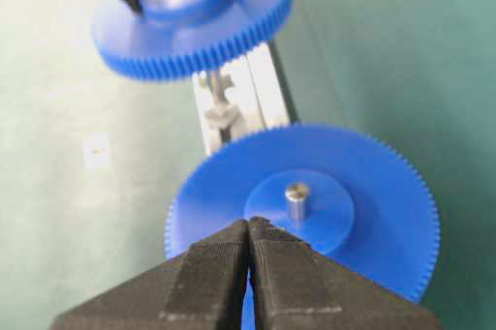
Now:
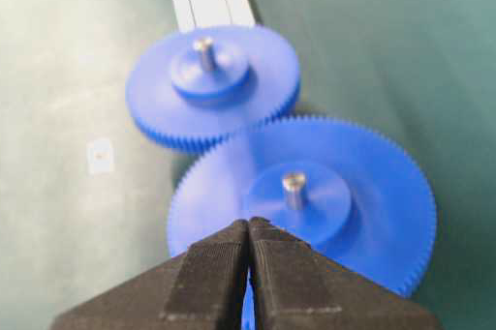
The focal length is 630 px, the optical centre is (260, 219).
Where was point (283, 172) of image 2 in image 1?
[285, 182]
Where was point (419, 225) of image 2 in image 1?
[424, 239]
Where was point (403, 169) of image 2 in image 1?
[409, 179]
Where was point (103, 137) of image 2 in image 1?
[99, 132]
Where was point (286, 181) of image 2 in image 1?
[289, 192]
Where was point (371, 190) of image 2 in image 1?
[375, 199]
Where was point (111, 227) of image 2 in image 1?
[107, 226]
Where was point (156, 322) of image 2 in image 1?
on the gripper
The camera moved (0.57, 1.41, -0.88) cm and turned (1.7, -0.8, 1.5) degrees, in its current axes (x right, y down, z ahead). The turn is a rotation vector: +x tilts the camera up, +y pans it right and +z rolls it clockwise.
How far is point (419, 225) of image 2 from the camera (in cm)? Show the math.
Same point in image 1: (424, 239)
Lens distortion: small
With the camera's turn undone = (424, 239) rotated by (-1.7, 0.8, -1.5) degrees = (434, 253)
Parallax in y = 253 - 225 = 28 px
Pixels from centre = 253 - 219 = 34 px
Depth = (focal length * move down - pixels from centre * move ahead) / parallax = (630 * 1.41 - 34 * (-0.88)) / 28 = (888.3 - (-29.92)) / 28 = 918.22 / 28 = 32.8 cm
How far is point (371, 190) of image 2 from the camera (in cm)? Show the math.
Same point in image 1: (375, 199)
Lens distortion: small
With the camera's turn undone = (375, 199) rotated by (-1.7, 0.8, -1.5) degrees = (384, 215)
Parallax in y = 215 - 190 = 25 px
Pixels from centre = 215 - 219 = -4 px
Depth = (focal length * move down - pixels from centre * move ahead) / parallax = (630 * 1.41 - (-4) * (-0.88)) / 25 = (888.3 - 3.52) / 25 = 884.78 / 25 = 35.4 cm
